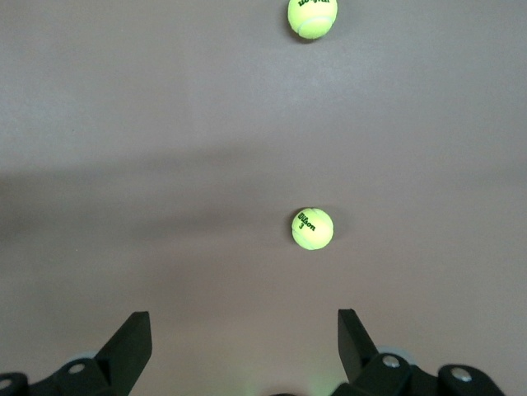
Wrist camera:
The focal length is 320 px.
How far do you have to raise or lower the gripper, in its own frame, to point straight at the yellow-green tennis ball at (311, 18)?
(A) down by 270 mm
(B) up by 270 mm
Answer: (B) up by 270 mm
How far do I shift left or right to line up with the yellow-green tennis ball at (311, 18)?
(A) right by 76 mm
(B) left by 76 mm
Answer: (A) right by 76 mm
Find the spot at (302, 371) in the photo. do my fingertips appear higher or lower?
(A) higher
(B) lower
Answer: (A) higher
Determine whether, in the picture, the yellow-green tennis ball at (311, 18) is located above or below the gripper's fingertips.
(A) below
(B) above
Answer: (B) above
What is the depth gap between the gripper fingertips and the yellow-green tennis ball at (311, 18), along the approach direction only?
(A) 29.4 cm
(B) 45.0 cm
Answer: (A) 29.4 cm
